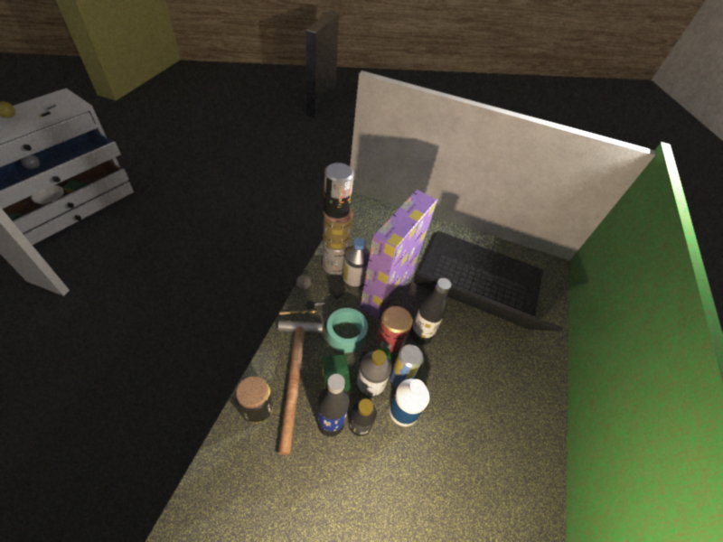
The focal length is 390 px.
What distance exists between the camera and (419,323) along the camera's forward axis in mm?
959

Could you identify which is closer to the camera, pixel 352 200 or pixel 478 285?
pixel 478 285

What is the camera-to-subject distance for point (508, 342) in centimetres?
105.2

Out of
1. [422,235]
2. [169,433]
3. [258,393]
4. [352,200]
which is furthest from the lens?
[169,433]

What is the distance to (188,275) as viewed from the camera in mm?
1882

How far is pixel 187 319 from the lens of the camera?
5.708ft

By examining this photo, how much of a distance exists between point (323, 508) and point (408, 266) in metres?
0.593

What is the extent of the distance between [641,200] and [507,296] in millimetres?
397

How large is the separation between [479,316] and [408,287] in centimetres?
21.3

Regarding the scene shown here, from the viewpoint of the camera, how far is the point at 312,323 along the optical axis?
996 mm

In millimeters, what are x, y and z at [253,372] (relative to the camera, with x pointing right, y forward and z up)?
(-255, 929, -240)

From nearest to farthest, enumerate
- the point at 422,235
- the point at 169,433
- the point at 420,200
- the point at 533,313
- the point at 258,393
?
the point at 258,393 < the point at 420,200 < the point at 422,235 < the point at 533,313 < the point at 169,433

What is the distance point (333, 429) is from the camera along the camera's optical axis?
81.6 centimetres

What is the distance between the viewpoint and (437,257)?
1.198 metres

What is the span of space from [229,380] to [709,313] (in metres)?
1.504

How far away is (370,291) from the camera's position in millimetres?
984

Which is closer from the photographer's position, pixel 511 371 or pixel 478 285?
pixel 511 371

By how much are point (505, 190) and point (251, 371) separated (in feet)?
2.842

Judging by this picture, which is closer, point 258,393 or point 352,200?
point 258,393

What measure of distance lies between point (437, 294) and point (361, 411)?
298 millimetres

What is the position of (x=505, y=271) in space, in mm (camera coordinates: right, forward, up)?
(438, 1193, -1)

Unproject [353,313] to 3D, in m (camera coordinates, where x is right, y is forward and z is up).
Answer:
(-0.020, 1.002, -0.110)

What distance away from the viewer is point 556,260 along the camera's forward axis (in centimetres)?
126.0
